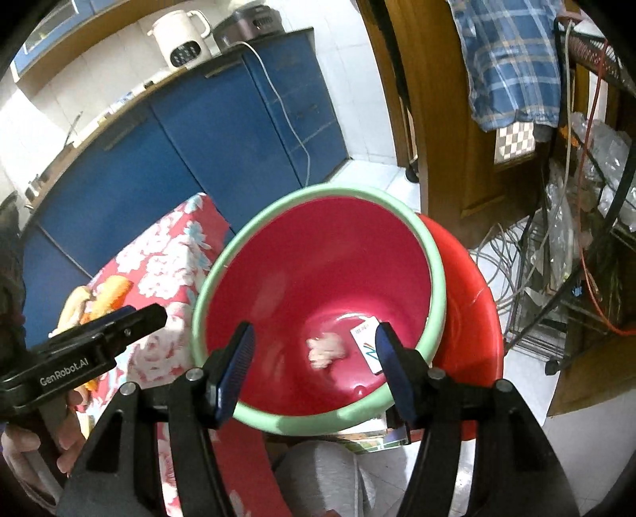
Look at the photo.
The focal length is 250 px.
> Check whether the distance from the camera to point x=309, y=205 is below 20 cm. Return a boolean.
False
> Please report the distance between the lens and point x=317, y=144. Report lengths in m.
1.045
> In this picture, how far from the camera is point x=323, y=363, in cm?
36.3
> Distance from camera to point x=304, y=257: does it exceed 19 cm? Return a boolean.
True
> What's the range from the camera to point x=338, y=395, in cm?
33.1
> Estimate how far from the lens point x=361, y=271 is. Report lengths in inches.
13.8
